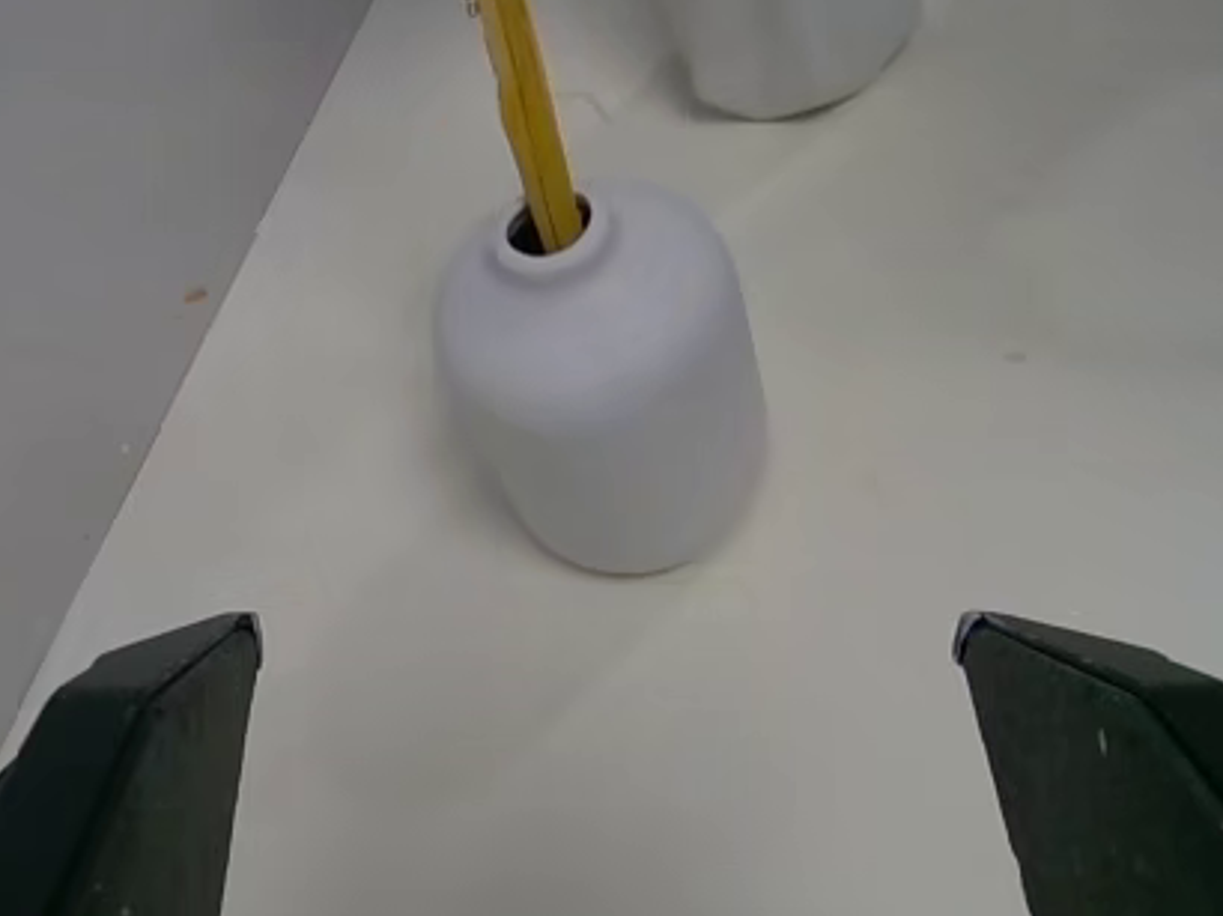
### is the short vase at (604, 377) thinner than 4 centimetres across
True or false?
false

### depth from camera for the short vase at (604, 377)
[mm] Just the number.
245

